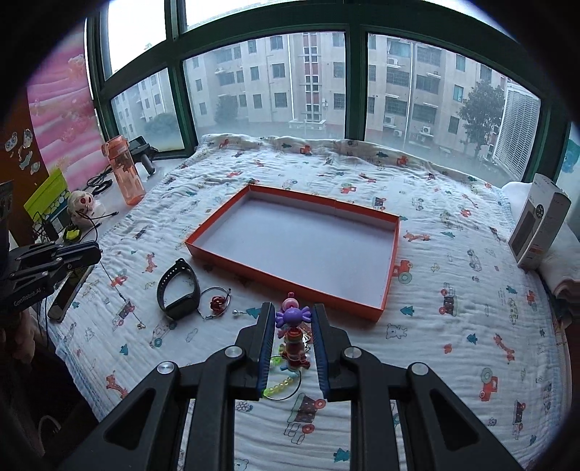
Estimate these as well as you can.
[request] What's the distance between the spot at (266,413) and the spot at (445,372)? Report lengths in centimetres.
[reply] Approx. 20.4 centimeters.
[request] Please tell me whether the spot at (299,274) or the spot at (445,372) is farther from the camera.
[reply] The spot at (299,274).
[request] depth of the spot at (185,401)
Report lengths in centimetres.
[reply] Approx. 6.2 centimeters.
[request] Which of the spot at (266,413) and the spot at (461,165) is at the front, depth-wise?
[reply] The spot at (266,413).
[request] Distance of the spot at (380,303) from the lens? Report lengths in centimetres.
[reply] Approx. 26.3 centimeters.
[request] Estimate how far from the lens the spot at (105,262) is. Report lengths in centimetres.
[reply] Approx. 35.0 centimeters.
[request] Please compute the straight-line distance between the spot at (185,401) and the spot at (461,165). Report lengths in centimetres.
[reply] Approx. 75.9 centimeters.
[request] How far do you reckon the spot at (299,274) is from the spot at (380,303)? Report lengths in centimetres.
[reply] Approx. 11.7 centimeters.
